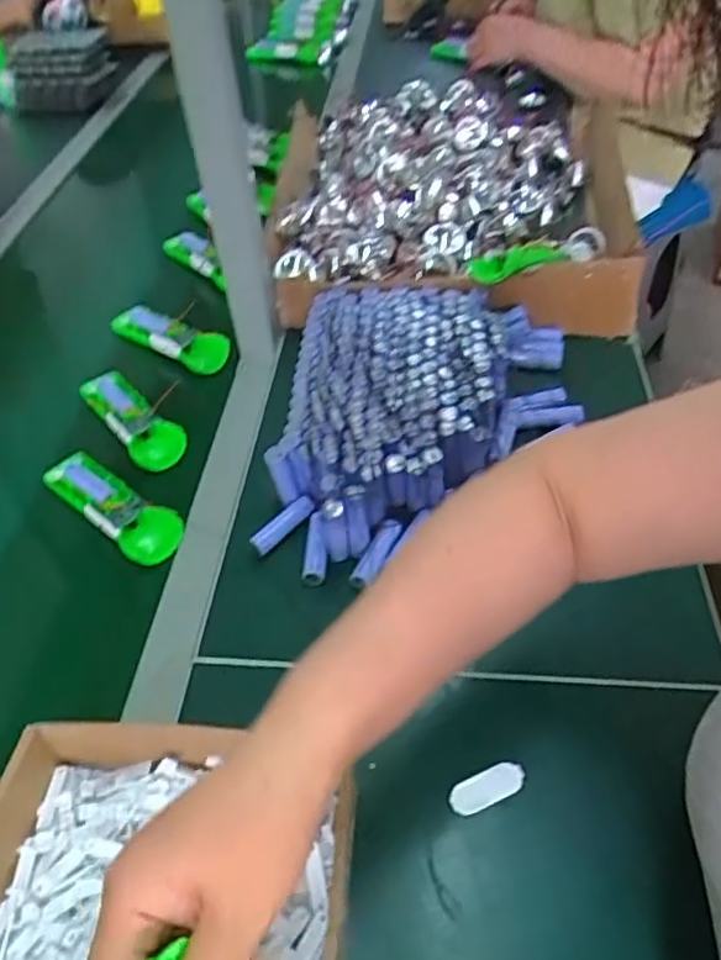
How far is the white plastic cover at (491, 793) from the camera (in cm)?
45.7
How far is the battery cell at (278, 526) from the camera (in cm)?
60.6
